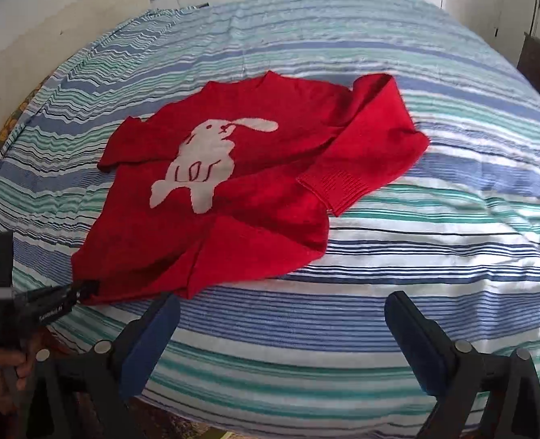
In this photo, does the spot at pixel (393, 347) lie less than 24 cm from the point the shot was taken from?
yes
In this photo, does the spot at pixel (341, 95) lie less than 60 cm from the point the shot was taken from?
yes
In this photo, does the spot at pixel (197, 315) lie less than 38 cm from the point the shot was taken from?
yes
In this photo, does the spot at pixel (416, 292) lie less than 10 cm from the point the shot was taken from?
no
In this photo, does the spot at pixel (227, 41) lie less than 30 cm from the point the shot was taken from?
no
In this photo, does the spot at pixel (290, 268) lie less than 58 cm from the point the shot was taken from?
yes
